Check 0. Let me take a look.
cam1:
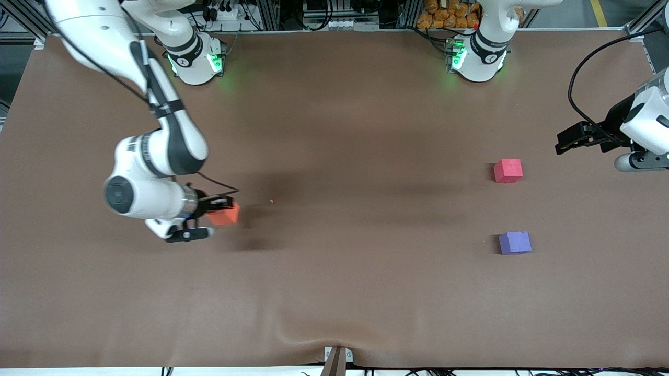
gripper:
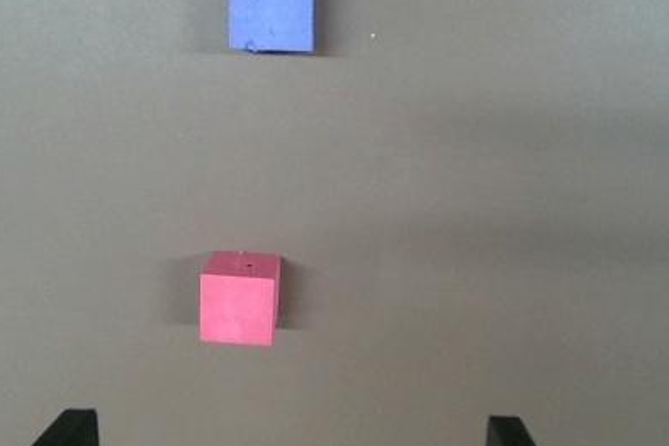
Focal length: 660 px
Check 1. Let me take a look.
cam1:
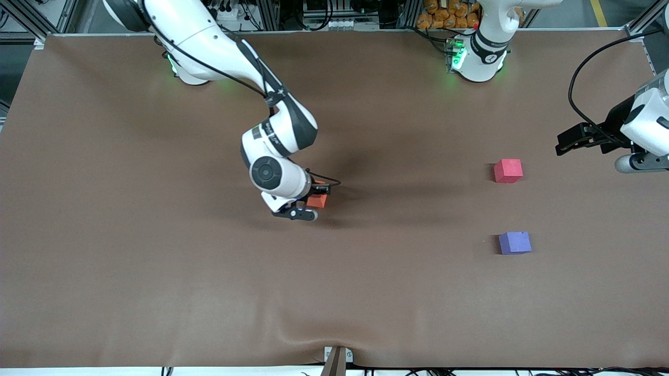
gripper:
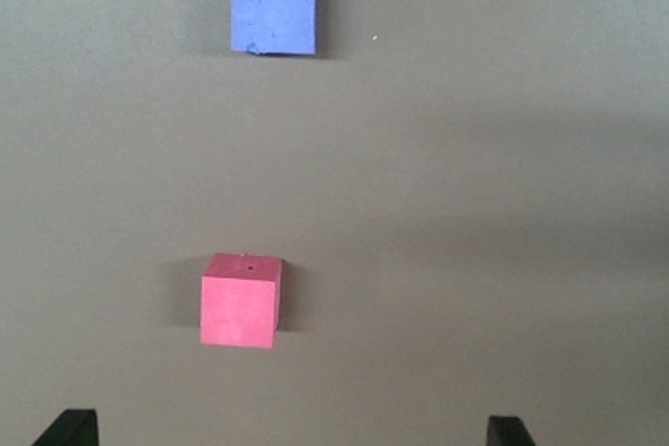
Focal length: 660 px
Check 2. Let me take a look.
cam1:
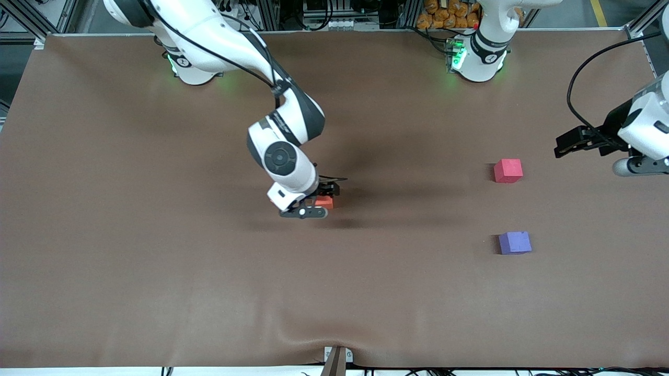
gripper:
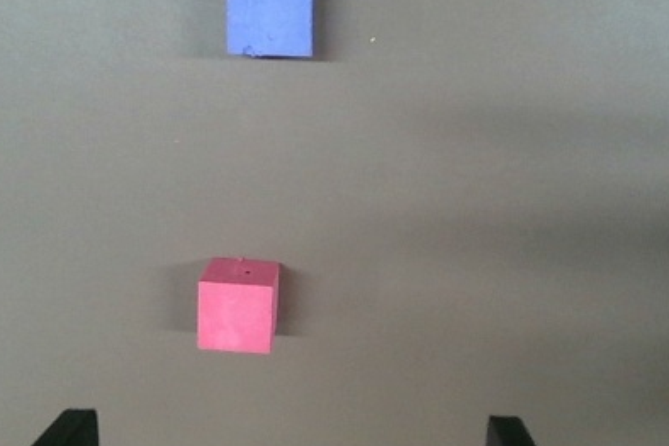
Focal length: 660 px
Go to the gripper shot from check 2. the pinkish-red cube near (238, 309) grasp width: 0.063 metres
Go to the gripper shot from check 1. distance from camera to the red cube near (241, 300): 0.535 metres
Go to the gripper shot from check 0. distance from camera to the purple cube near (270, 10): 0.485 metres
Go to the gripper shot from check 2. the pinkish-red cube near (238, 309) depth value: 0.530 metres
